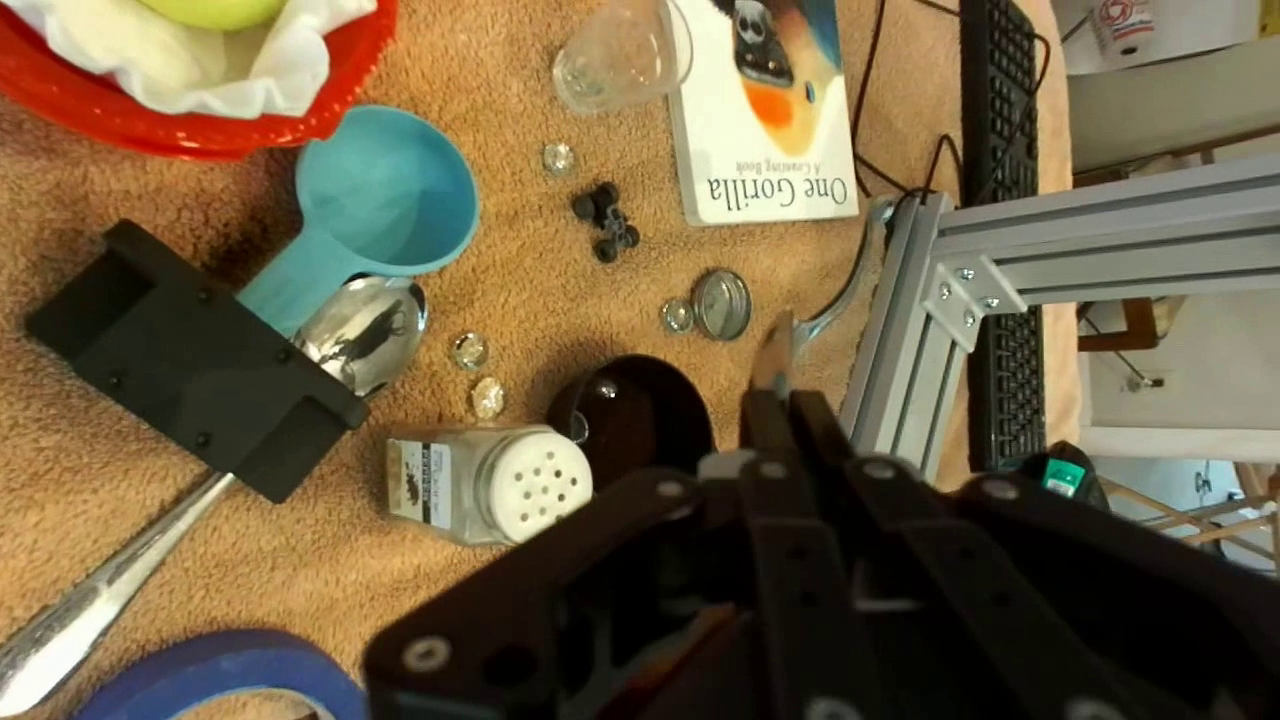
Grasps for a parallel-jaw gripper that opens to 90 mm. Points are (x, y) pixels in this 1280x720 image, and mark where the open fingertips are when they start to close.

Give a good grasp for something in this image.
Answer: [[553, 197], [654, 244]]

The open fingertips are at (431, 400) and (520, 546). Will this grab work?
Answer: Yes

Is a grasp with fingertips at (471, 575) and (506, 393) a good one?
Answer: Yes

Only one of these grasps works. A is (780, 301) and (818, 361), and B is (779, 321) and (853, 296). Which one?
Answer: B

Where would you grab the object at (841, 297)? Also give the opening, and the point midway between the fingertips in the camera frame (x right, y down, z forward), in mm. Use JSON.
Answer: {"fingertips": [[814, 271], [860, 310]], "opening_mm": 59, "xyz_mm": [138, -51, 525]}

